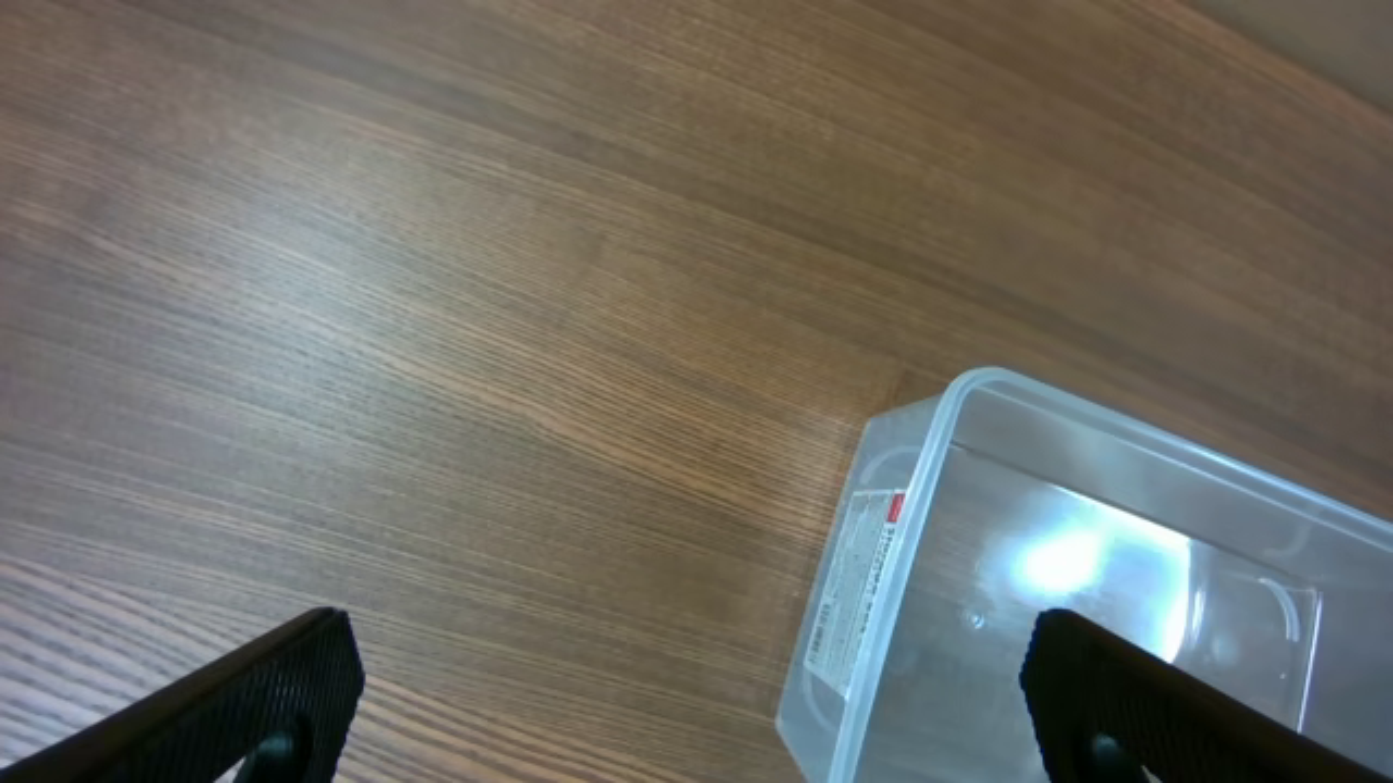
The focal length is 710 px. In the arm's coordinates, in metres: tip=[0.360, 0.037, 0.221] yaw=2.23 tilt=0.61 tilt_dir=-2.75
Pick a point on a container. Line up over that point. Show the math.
Container: at (1028, 503)
Where the gripper would land: (600, 529)
Gap right in the image ≈ 0.221 m
Gap up in the image ≈ 0.013 m
Image right, in the arm's axes = (cos(yaw), sin(yaw)) = (cos(2.23), sin(2.23)) = (-0.612, 0.790)
Image up, in the arm's axes = (-sin(yaw), cos(yaw)) = (-0.790, -0.612)
Move = gap right × image right + gap up × image up = 0.221 × (-0.612, 0.790) + 0.013 × (-0.790, -0.612) = (-0.146, 0.167) m
Goal = tip + move = (0.360, 0.037) + (-0.146, 0.167) = (0.214, 0.204) m
Length of the move = √((-0.146)² + 0.167²) = 0.222 m
Lined up before the move (within 0.02 m)? 0.222 ≥ 0.02, so no
